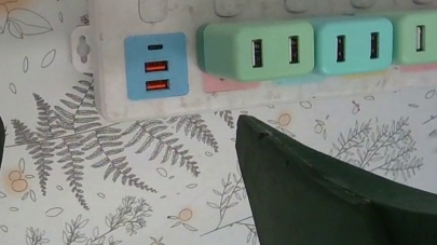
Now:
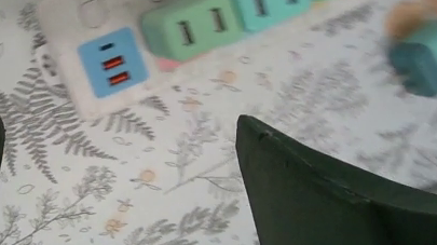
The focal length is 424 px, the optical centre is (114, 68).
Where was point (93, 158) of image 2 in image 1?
[132, 187]
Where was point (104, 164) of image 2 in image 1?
[142, 196]
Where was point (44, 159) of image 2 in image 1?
[80, 181]
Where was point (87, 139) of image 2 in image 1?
[129, 166]
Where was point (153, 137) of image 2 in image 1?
[199, 174]
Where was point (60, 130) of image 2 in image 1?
[102, 152]
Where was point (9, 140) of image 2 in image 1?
[45, 156]
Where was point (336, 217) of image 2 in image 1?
on the gripper
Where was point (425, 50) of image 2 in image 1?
out of view
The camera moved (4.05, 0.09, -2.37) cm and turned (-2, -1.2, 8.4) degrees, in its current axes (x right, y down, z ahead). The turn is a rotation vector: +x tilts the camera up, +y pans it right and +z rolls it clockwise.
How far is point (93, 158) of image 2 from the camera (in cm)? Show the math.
In image 1: (132, 187)
Lens distortion: small
With the camera's turn undone = (132, 187) rotated by (2, 1.2, -8.4) degrees = (157, 167)
Parallax in x = 157 - 93 = 64 px
Pixels from centre = 157 - 114 = 43 px
Depth = (focal length * move right - pixels from centre * move ahead) / parallax = (424 * 4.05 - 43 * (-2.37)) / 64 = (1717.2 - (-101.91)) / 64 = 1819.11 / 64 = 28.4 cm
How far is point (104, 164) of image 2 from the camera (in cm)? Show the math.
In image 1: (142, 196)
Lens distortion: small
With the camera's turn undone = (142, 196) rotated by (2, 1.2, -8.4) degrees = (168, 174)
Parallax in x = 168 - 104 = 64 px
Pixels from centre = 168 - 114 = 54 px
Depth = (focal length * move right - pixels from centre * move ahead) / parallax = (424 * 4.05 - 54 * (-2.37)) / 64 = (1717.2 - (-127.98)) / 64 = 1845.18 / 64 = 28.8 cm
